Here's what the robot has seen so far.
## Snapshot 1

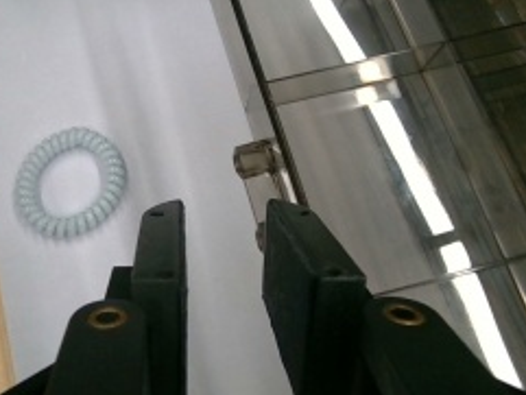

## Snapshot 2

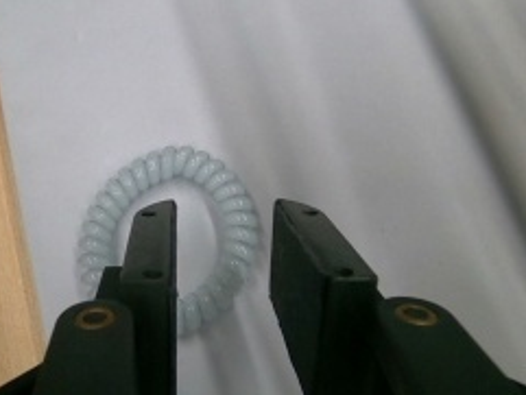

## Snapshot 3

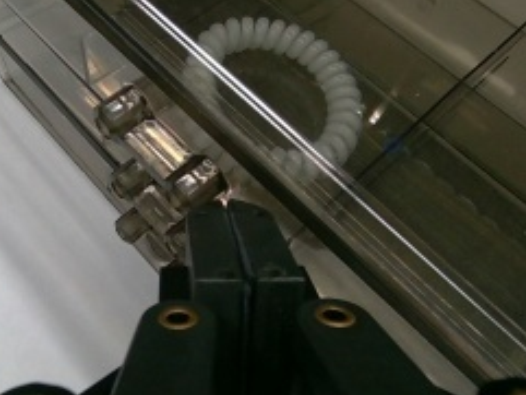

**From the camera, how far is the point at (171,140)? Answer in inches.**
4.1

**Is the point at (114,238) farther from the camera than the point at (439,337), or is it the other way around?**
point at (114,238)

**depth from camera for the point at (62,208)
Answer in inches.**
7.3

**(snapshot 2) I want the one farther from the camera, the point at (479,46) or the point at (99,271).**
point at (479,46)

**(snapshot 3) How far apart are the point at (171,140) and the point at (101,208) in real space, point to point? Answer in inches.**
3.8

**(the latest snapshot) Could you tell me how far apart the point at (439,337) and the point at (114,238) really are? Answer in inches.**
5.6

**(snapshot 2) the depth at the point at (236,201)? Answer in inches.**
5.5

